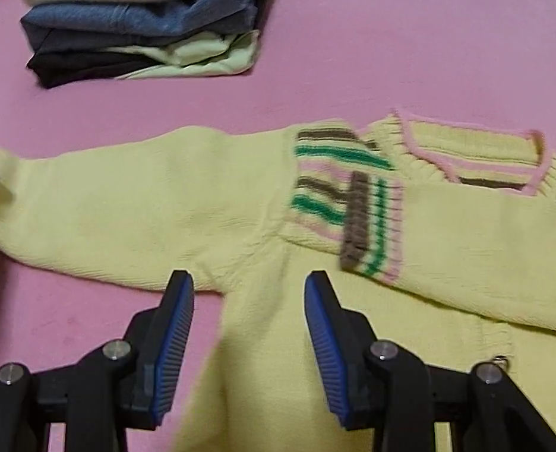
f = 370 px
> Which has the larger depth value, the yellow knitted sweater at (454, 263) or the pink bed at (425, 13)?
the pink bed
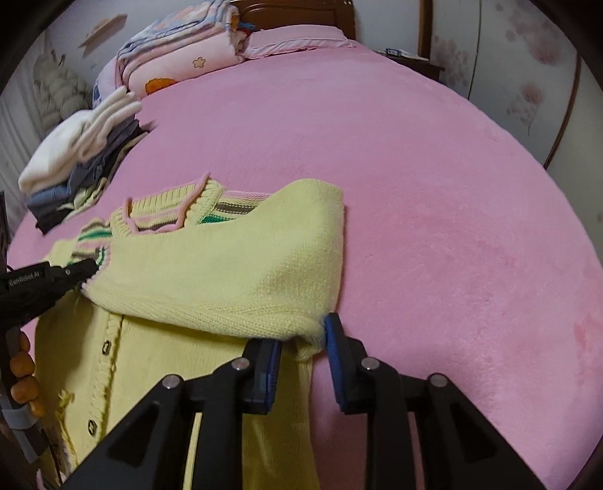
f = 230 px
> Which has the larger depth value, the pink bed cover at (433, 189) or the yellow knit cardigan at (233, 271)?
the pink bed cover
